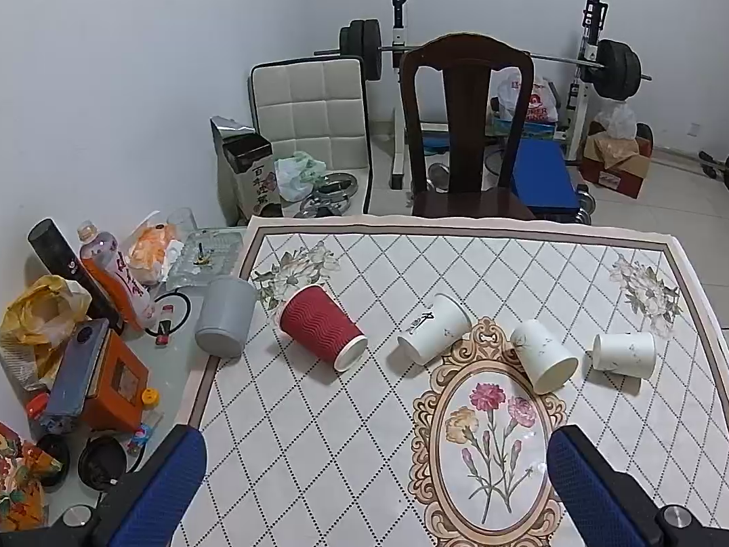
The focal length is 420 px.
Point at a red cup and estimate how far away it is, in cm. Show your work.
Pixel: (311, 318)
Endpoints: (290, 297), (354, 362)
Apparent size = sqrt((354 - 290)**2 + (362 - 297)**2) = 91 px
Actual size ~ 12.4 cm
Depth = focal length * actual size / apparent size = 420 * 12.4 / 91 = 57.2 cm
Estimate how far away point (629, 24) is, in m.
1.603
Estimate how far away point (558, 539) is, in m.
0.408
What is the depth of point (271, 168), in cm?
114.3
